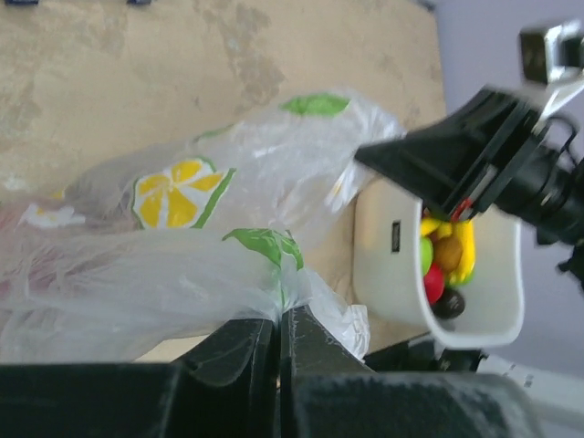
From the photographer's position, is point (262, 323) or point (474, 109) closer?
point (262, 323)

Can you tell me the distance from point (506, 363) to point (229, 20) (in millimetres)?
623

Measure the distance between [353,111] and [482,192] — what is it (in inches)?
4.56

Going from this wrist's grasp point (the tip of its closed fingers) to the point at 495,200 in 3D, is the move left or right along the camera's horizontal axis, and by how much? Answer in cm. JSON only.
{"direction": "right", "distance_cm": 16.6}

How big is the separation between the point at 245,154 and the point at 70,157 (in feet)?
0.713

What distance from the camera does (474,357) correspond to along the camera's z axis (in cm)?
59.0

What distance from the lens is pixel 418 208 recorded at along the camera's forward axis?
1.724 feet

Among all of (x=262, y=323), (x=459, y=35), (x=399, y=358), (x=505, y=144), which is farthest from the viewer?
(x=459, y=35)

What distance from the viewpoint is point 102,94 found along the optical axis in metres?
0.418

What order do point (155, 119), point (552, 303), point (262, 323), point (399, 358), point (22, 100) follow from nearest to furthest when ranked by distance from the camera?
point (262, 323), point (22, 100), point (155, 119), point (399, 358), point (552, 303)

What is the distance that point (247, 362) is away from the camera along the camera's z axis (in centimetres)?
7.3

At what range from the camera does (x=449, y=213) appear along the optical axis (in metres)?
0.299

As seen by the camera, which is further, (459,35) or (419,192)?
(459,35)

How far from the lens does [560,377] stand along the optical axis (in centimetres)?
49.1

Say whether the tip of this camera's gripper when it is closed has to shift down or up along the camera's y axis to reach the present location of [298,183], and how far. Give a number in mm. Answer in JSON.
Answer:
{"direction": "up", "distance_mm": 52}

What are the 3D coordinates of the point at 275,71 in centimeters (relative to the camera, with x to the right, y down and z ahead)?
(-2.5, -21.6, 57.8)

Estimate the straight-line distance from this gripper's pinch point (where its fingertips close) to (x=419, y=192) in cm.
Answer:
19.9

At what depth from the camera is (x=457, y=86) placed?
0.889 meters

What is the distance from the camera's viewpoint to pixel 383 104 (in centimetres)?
74.5

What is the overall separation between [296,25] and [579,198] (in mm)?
483

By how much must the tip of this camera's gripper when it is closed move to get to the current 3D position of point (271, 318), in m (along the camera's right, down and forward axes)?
(-0.002, 0.001, -0.045)

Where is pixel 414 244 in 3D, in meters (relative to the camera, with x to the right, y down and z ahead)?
(0.162, 0.033, 0.514)

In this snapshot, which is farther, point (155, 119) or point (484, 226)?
point (484, 226)

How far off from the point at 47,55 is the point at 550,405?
0.687 meters

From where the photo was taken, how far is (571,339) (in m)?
0.722

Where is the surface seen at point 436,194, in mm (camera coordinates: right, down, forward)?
(115, -19, 309)

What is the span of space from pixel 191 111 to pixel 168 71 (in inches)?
2.04
